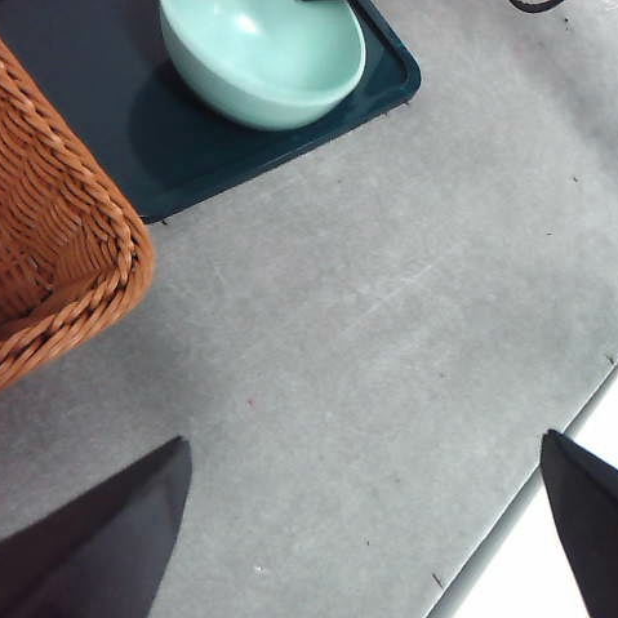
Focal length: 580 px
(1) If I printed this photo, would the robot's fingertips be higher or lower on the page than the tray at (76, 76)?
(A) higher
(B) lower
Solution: (B)
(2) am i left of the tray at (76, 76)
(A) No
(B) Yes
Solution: (A)
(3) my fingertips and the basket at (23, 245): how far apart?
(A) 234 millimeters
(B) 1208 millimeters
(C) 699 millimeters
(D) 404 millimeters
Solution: (A)
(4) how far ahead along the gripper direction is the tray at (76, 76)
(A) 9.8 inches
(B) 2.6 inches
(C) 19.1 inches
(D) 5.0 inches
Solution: (A)
